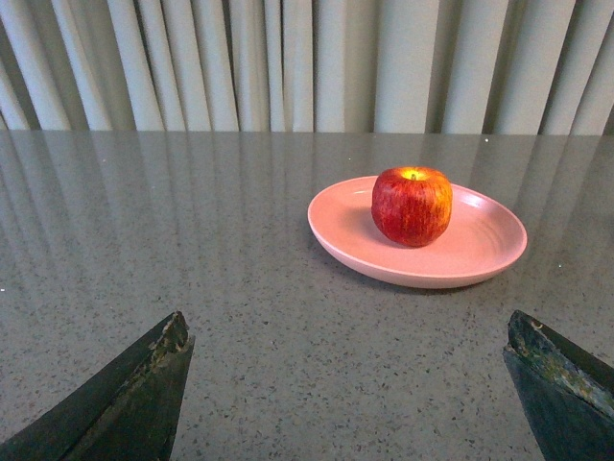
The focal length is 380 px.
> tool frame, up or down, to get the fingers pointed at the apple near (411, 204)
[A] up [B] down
[B]
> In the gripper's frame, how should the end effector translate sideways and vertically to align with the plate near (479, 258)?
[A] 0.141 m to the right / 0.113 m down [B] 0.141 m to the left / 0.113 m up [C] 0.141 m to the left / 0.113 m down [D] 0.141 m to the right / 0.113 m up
[A]
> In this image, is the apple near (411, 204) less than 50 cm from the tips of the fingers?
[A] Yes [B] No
[A]
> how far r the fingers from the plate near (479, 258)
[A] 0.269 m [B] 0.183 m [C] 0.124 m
[A]
